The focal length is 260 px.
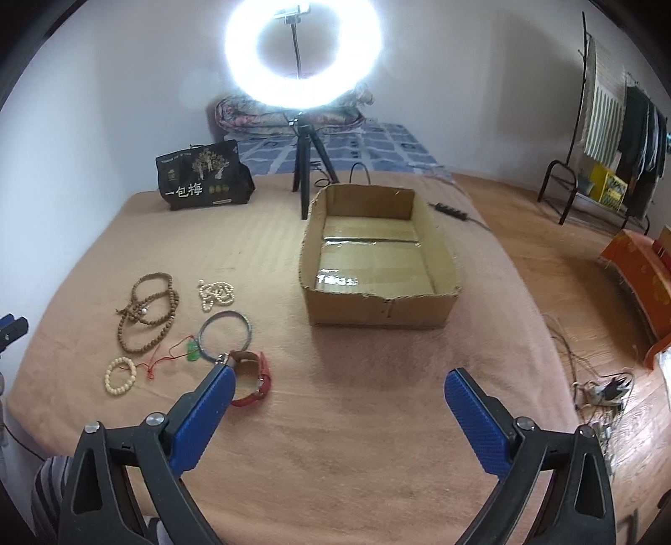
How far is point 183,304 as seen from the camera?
0.316 metres

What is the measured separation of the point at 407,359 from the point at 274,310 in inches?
6.58

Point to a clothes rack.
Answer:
[608, 138]

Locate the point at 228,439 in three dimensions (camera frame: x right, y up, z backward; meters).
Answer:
(-0.104, -0.141, -0.201)

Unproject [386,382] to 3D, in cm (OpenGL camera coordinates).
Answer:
(4.9, -9.1, -24.5)

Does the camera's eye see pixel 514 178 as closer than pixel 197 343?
No

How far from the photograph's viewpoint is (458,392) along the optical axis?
0.307 feet

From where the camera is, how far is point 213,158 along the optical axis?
450 millimetres

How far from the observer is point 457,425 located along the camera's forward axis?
0.680 ft

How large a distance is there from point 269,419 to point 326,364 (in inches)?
3.24

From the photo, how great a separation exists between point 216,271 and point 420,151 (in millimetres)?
896

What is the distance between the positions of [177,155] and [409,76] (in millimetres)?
1480

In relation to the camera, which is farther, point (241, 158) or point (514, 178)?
point (514, 178)

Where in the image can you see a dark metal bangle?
(224, 336)

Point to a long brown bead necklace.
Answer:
(147,310)

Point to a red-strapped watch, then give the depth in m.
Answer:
(254,377), 0.248 m

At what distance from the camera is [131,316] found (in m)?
0.287

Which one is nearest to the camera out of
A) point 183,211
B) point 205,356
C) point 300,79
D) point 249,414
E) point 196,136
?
point 249,414

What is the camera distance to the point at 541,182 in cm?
147.0

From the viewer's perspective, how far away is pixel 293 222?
45.7 centimetres

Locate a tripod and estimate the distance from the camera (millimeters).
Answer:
(303,150), 423 millimeters

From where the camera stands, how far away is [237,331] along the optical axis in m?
0.287

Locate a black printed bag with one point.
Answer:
(201,176)
